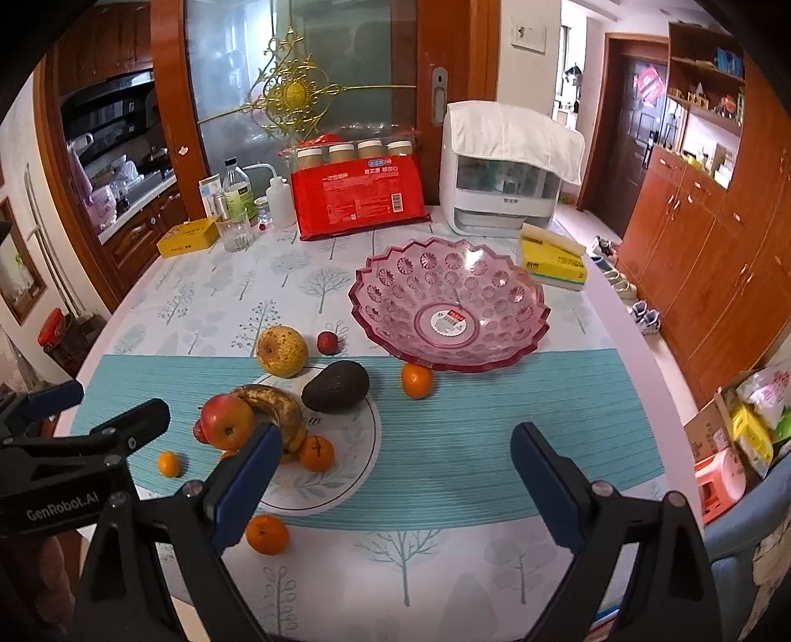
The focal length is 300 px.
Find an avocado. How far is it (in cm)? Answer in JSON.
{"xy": [341, 384], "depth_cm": 33.3}
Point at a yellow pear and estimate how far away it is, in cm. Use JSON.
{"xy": [281, 348], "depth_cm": 35.9}
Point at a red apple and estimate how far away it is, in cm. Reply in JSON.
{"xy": [226, 418], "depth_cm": 29.1}
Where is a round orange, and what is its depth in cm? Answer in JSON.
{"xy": [267, 534], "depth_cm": 22.7}
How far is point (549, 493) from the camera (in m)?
0.080
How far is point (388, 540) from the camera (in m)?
0.259
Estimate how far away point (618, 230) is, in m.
2.250
